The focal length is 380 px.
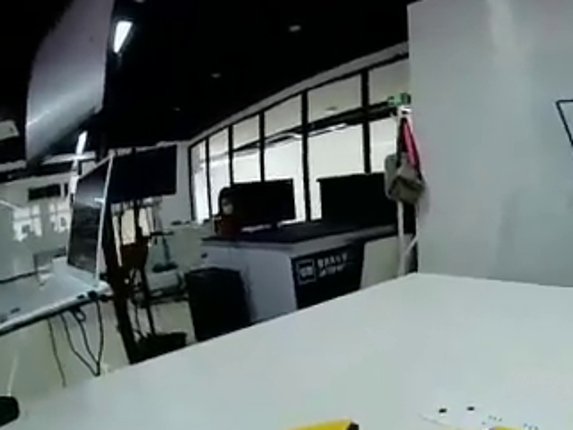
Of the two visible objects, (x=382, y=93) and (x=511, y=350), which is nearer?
(x=511, y=350)

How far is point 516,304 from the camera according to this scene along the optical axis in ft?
2.131

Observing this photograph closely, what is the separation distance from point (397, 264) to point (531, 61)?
1.687 meters

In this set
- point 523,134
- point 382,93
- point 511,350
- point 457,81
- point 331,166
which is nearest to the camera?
point 511,350

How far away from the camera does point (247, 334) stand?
70.5 cm

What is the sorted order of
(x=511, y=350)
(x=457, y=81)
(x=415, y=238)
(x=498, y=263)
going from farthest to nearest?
(x=415, y=238) > (x=457, y=81) > (x=498, y=263) > (x=511, y=350)

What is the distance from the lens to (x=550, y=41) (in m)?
1.833

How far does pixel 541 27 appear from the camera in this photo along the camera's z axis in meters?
1.868

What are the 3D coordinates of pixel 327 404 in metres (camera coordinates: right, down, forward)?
(0.038, 0.228, 0.416)

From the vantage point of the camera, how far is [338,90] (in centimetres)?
390.3

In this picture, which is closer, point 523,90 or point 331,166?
point 523,90

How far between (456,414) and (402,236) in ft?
7.352

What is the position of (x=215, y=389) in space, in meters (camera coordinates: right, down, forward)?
(-0.116, 0.238, 0.491)

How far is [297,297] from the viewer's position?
216.7 centimetres

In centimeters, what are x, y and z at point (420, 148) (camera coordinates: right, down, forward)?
(90.5, -47.2, 246.3)

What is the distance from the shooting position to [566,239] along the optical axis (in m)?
0.731

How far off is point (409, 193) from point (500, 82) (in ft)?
3.134

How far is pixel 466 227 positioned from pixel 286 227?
1.416 meters

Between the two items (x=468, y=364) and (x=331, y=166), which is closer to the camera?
(x=468, y=364)

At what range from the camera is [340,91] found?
3885 millimetres

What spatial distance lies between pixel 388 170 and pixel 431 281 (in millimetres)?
1704

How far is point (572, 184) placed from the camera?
175.2 centimetres

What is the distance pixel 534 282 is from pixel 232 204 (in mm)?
2550
